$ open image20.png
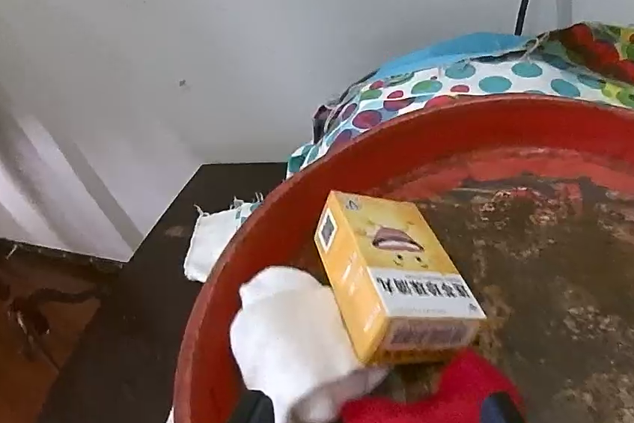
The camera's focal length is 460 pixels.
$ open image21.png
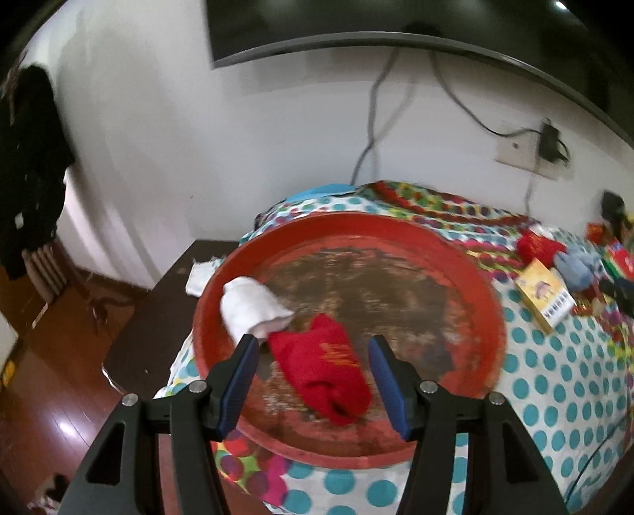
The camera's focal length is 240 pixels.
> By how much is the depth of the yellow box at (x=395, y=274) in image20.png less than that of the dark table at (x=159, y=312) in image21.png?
11.5 inches
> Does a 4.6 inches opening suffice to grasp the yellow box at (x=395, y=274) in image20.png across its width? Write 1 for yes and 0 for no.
1
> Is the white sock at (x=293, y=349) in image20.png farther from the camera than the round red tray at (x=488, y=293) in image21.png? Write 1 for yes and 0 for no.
0
